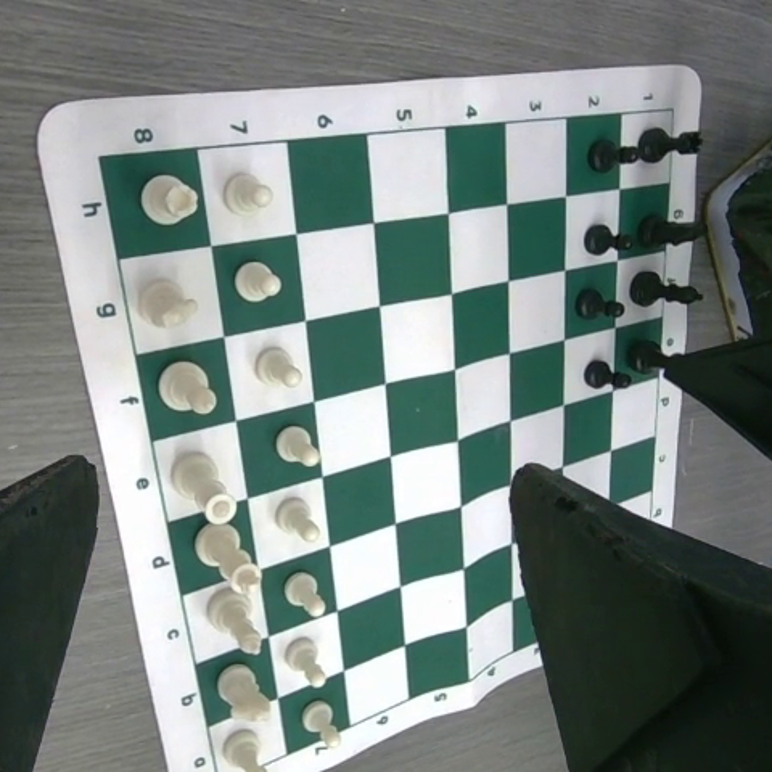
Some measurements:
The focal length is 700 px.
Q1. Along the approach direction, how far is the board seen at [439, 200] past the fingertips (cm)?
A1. 18.4 cm

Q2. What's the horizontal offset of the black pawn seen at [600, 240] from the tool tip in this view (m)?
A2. right: 0.151 m

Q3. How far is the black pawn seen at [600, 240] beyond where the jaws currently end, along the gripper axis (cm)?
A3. 20.6 cm

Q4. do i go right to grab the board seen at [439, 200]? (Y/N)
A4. Y

